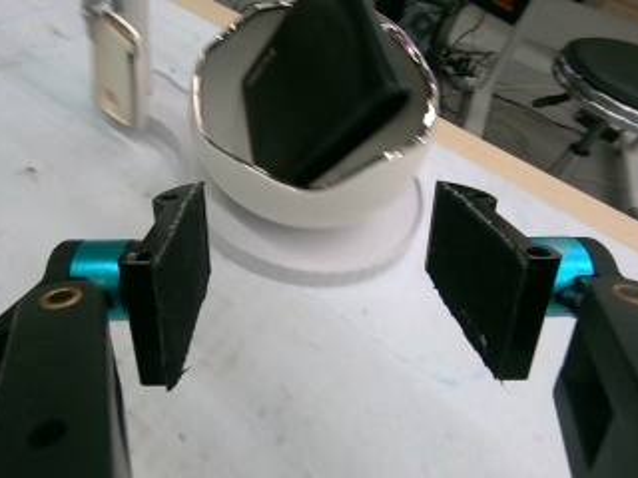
Is the point at [258, 98] set back farther from the camera than the point at [635, 50]? Answer yes or no. -> No.
Where along the depth axis is the point at [545, 411], counting from the camera? Answer in a sentence. -> The depth of the point at [545, 411] is 9.7 inches.
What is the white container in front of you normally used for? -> It is a bowl, normally used for holding food or other small items.
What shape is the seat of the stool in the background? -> The stool's seat is round.
How far off is the point at [549, 214] from whoever took this picture? Answer in a sentence. -> The point at [549, 214] has a depth from the camera of 14.2 inches.
Find the depth of the round white bowl at [312, 204]. Answer in a sentence. -> The scene depth at the round white bowl at [312, 204] is 8.5 inches.
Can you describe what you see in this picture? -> My two black gripper fingers are open over a whitish tabletop, with a silver-rimmed white bowl holding a dark wallet-like object in front of them and a stool in the background.
